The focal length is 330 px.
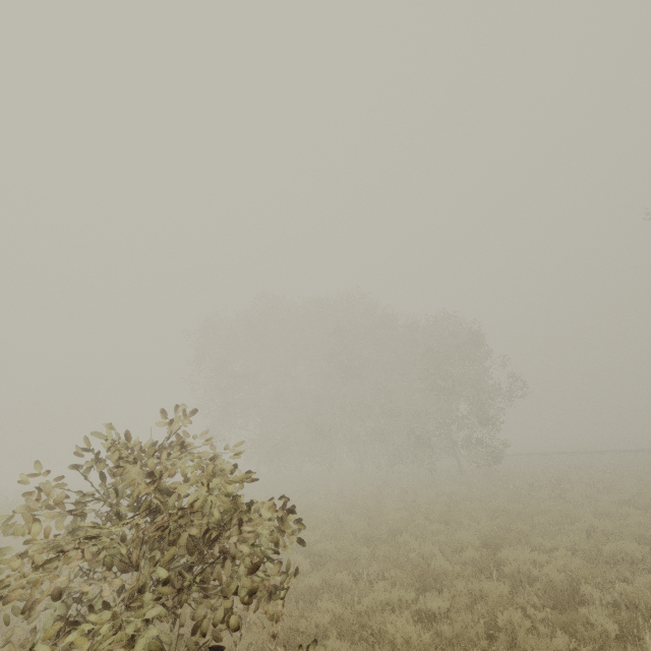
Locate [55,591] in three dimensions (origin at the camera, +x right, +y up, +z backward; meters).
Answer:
(-2.21, -2.17, -2.66)

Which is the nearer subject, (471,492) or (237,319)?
(471,492)

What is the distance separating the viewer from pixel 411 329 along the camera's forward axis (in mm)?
26500

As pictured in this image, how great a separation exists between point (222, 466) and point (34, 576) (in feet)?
5.70

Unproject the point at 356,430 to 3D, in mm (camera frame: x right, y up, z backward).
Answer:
(2425, -8227, -25438)

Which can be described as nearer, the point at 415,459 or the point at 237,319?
the point at 415,459

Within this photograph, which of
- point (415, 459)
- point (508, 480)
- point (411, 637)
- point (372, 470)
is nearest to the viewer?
point (411, 637)

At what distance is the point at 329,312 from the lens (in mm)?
29375

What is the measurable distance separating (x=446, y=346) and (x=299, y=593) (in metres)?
20.3

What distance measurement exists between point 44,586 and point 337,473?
74.3ft

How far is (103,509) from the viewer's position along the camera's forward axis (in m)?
19.1

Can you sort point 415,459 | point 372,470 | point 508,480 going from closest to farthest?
point 508,480, point 415,459, point 372,470

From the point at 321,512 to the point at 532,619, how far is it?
9577 mm

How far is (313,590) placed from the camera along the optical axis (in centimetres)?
716

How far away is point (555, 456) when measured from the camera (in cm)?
2969

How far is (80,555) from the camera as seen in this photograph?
313cm

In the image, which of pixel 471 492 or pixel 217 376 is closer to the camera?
pixel 471 492

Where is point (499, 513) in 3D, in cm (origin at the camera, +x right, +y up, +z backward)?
(649, -698, -1210)

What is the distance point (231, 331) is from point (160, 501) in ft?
96.3

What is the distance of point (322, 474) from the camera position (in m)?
29.6

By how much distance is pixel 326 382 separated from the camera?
3062cm

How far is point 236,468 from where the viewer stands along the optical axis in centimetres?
427
